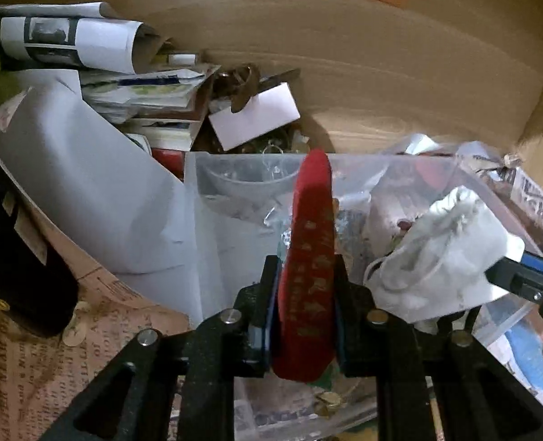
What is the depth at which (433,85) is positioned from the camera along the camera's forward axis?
27.2cm

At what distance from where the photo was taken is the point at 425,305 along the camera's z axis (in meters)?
0.11

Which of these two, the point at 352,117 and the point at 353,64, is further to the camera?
the point at 352,117

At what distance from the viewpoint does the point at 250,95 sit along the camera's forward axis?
0.667 feet

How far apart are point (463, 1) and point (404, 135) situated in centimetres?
20.3

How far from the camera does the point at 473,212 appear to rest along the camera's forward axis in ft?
0.37

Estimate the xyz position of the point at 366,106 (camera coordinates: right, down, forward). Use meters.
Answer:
(0.111, -0.134, 0.293)

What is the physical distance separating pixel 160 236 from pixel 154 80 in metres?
0.11

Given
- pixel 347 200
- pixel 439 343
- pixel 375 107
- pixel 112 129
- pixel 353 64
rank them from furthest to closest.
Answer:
pixel 375 107, pixel 353 64, pixel 347 200, pixel 112 129, pixel 439 343

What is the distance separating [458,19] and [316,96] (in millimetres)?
206

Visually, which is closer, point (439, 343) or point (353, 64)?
point (439, 343)

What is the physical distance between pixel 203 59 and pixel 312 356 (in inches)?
10.64

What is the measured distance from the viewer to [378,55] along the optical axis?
245mm

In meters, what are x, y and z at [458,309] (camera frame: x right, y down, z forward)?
(0.090, 0.047, 0.110)

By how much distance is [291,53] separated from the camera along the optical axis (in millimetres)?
243

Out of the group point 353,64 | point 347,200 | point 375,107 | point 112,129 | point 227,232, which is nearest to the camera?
point 112,129

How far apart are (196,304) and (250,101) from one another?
166 millimetres

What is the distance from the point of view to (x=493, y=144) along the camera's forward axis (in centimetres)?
34.3

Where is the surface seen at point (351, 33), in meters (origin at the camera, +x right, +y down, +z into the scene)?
(0.077, -0.191, 0.227)

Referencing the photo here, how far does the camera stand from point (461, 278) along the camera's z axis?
112 millimetres

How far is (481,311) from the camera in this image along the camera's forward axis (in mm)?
189

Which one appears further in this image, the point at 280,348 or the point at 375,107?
the point at 375,107

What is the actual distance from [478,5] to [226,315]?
1.284 feet
